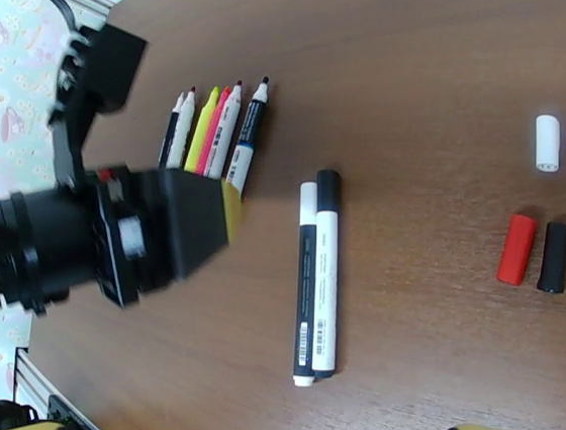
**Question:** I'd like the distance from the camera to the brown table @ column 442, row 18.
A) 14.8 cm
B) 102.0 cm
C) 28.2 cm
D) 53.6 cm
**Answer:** C

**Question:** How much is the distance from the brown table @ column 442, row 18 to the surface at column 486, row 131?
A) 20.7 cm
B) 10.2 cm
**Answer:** B

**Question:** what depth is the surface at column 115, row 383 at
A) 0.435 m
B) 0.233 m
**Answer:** A

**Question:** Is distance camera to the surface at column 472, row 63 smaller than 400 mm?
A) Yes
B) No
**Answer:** A

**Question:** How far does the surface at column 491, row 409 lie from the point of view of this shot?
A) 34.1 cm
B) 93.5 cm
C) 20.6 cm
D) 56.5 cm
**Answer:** C

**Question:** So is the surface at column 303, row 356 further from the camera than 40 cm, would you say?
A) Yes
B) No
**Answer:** B

